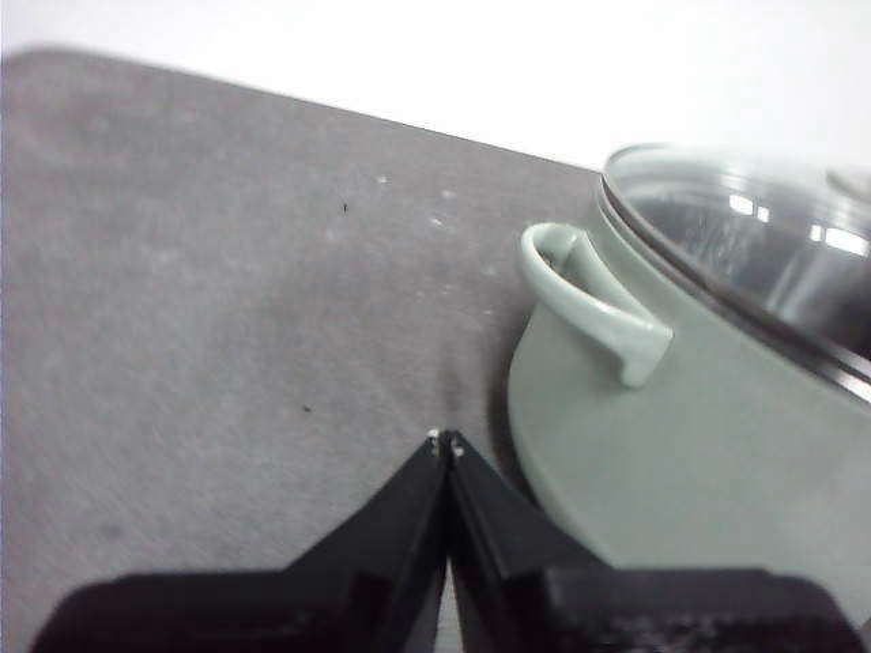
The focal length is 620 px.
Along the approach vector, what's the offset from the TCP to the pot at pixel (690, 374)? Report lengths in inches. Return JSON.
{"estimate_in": 2.6}
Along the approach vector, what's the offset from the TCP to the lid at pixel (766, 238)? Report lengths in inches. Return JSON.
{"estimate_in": 9.0}
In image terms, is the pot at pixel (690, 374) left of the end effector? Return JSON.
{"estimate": false}
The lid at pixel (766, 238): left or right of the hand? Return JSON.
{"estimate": "right"}
